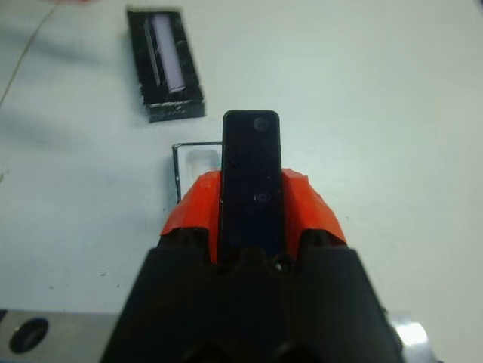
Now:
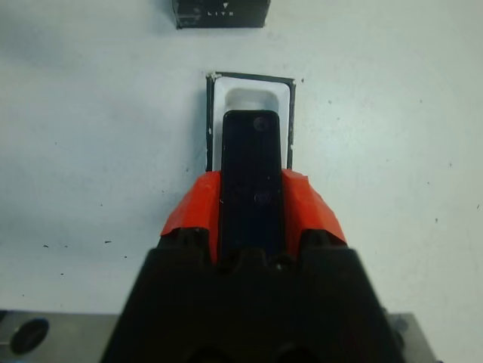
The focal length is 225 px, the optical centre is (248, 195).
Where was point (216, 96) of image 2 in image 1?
[179, 157]
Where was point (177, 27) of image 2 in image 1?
[150, 122]
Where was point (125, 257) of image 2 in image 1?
[117, 286]
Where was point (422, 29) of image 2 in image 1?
[304, 104]
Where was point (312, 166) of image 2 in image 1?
hidden
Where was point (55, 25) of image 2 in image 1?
[62, 127]
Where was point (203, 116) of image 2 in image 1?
[171, 173]
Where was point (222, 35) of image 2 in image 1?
[179, 123]
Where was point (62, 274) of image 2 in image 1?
[62, 311]
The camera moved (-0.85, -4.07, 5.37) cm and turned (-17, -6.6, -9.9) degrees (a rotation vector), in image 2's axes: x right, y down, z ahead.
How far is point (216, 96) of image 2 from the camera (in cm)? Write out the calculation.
Match in image 1: (179, 157)
Lens distortion: small
Without the rotation = (179, 157) rotated by (17, 6.6, 9.9) degrees = (215, 74)
Disparity in y = 74 - 96 = -22 px
Pixels from centre = 74 - 195 = -121 px
Depth = (focal length * move down - pixels from centre * move ahead) / disparity = (225 * (-4.07) - (-121) * 5.37) / (-22) = (-915.75 - (-649.77)) / (-22) = -265.98 / (-22) = 12.1 cm
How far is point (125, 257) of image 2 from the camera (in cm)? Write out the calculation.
Match in image 1: (117, 286)
Lens distortion: small
Without the rotation = (117, 286) rotated by (17, 6.6, 9.9) degrees = (149, 193)
Disparity in y = 193 - 257 = -64 px
Pixels from centre = 193 - 195 = -2 px
Depth = (focal length * move down - pixels from centre * move ahead) / disparity = (225 * (-4.07) - (-2) * 5.37) / (-64) = (-915.75 - (-10.74)) / (-64) = -905.01 / (-64) = 14.1 cm
